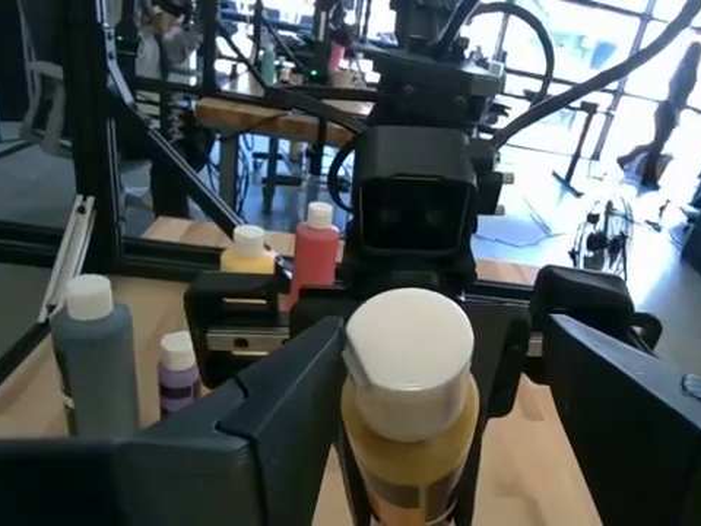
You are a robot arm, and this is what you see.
[request] If y counts upward from the bottom of the image, does max(y of the white cap at pixel (408, 329), y of the small pink bottle at pixel (317, 234)) equal the y of the white cap at pixel (408, 329)?
[reply] no
[request] Would the small pink bottle at pixel (317, 234) take up less of the picture if it were relocated to the white cap at pixel (408, 329)'s position?
[reply] no
[request] A horizontal scan of the image sees the white cap at pixel (408, 329) before the yellow bottle at pixel (249, 257). At which edge, right or left, does the scan finish?
[reply] left
[request] Putting the white cap at pixel (408, 329) and the yellow bottle at pixel (249, 257) in a lunchbox without changing their sideways order in the image, on which side does the yellow bottle at pixel (249, 257) end up: right or left?
[reply] left
[request] Suppose someone insists the small pink bottle at pixel (317, 234) is not farther from the camera than the white cap at pixel (408, 329). Are they wrong or right?
[reply] wrong
